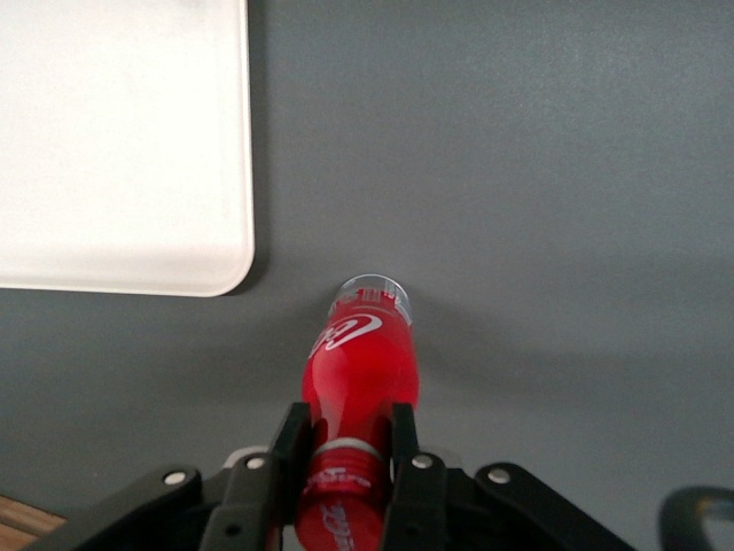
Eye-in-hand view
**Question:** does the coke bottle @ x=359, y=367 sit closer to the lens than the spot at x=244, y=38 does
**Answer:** Yes.

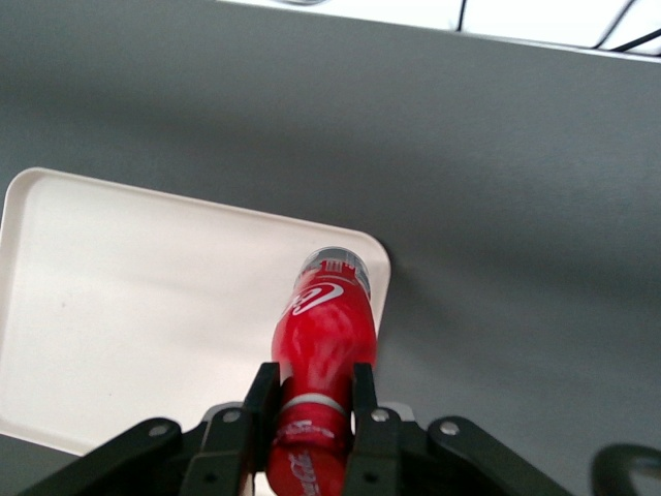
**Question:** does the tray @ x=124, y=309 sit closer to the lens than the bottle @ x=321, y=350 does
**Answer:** No.

